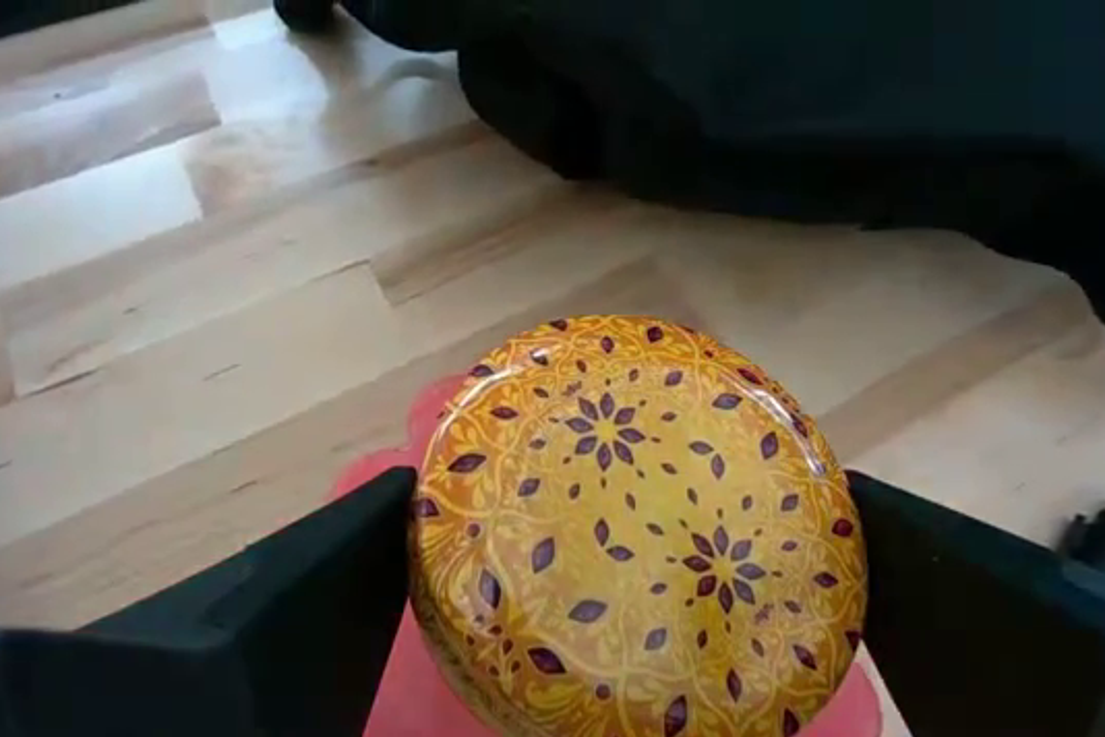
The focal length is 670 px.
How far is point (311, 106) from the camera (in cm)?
24.0
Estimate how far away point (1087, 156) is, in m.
0.149
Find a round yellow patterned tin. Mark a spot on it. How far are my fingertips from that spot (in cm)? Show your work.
Where the fingertips would meet: pixel (604, 495), depth ≈ 11.0 cm
Round yellow patterned tin: pixel (640, 526), depth ≈ 7.9 cm
Forward = object depth - fingertip depth = 7.9 - 11.0 = -3.1 cm
Right of the fingertips ≈ 0.1 cm
Down from the fingertips ≈ -0.2 cm
Total distance = √(forward² + right² + down²) = √((-3.1)² + 0.1² + (-0.2)²) = 3.1 cm
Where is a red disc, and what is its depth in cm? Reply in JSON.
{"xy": [425, 694], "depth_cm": 14.5}
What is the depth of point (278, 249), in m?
0.207
